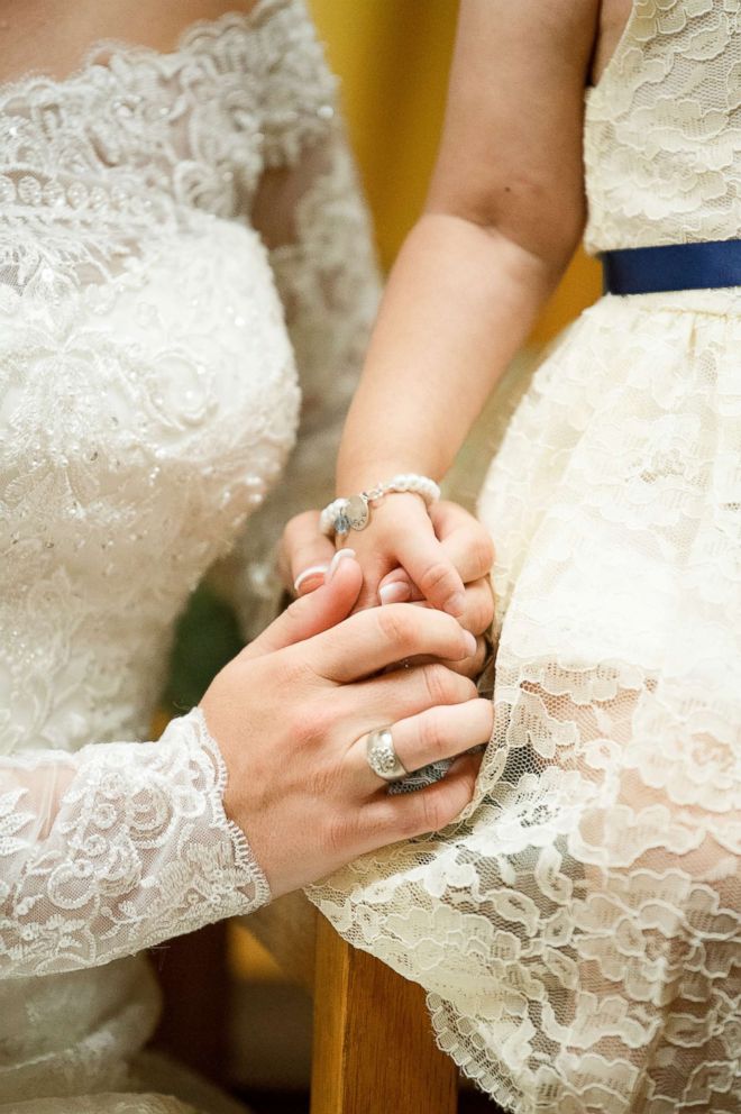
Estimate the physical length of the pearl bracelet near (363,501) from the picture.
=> ~2.0 inches
